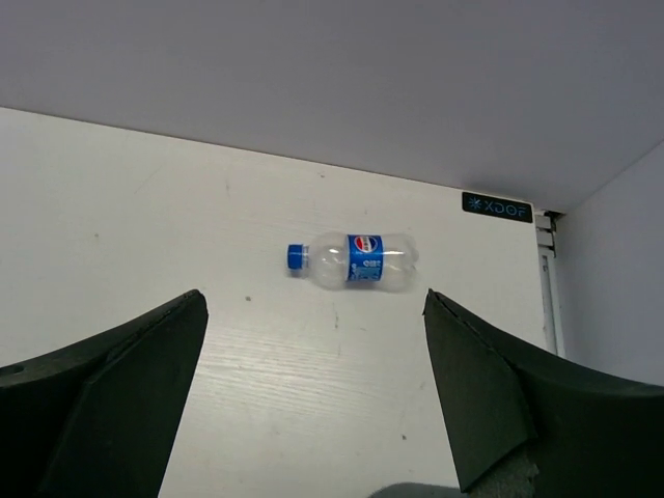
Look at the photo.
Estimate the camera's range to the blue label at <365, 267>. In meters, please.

Estimated at 0.478m.

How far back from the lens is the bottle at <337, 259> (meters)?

Maybe 0.482m.

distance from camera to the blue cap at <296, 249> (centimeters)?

Close to 48.7cm.

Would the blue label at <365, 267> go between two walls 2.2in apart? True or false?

true

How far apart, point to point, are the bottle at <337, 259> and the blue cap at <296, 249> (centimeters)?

It's about 5.1cm.

